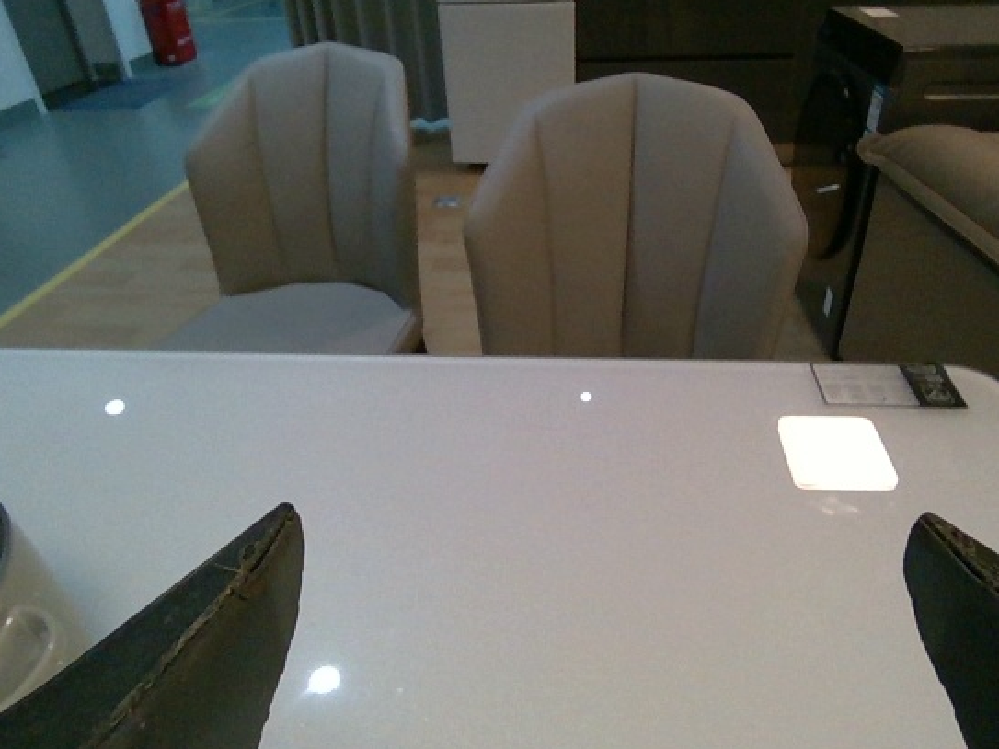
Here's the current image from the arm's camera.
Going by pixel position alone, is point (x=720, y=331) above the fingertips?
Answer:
yes
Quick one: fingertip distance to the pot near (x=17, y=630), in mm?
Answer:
398 millimeters
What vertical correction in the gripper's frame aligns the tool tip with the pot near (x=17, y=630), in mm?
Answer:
228 millimeters down
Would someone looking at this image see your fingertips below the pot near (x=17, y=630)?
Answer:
no
